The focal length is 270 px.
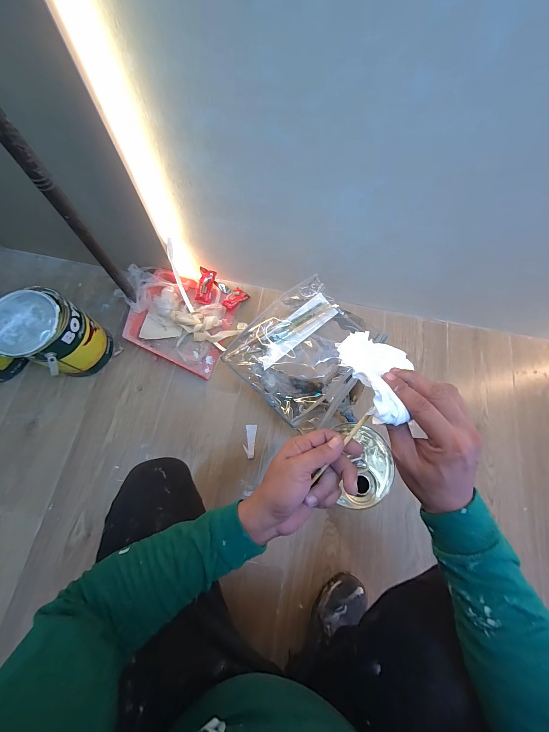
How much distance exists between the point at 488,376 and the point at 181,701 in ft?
3.25

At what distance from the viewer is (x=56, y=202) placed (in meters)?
0.47

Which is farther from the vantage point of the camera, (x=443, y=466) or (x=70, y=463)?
(x=70, y=463)

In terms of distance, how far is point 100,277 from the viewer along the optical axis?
34.42 inches

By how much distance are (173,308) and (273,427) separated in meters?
0.47

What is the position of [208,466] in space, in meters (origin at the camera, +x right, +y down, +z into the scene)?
(-0.174, 0.266, 0.724)

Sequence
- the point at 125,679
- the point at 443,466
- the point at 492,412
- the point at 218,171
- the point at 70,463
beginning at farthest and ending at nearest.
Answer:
the point at 492,412 → the point at 70,463 → the point at 218,171 → the point at 125,679 → the point at 443,466

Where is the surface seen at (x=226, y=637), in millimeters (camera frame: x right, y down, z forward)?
(-67, 383, 385)

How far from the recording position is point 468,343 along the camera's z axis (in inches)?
34.22

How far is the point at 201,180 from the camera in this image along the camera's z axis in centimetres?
57.7

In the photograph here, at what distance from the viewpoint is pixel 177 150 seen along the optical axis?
0.52m

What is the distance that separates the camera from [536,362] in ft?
2.83

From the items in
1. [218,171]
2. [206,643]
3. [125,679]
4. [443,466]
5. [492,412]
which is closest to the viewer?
[443,466]

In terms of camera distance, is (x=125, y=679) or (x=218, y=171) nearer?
(x=125, y=679)

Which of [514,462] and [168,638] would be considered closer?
[168,638]

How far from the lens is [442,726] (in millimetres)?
287

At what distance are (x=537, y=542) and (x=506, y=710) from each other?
0.66 m

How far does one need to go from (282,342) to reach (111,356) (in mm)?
515

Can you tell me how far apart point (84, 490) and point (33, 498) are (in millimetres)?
124

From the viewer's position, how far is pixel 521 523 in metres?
0.71

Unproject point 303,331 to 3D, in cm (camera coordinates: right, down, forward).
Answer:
(7.4, -8.8, 69.0)

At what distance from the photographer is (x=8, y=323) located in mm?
590

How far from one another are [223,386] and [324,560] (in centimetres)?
51.0
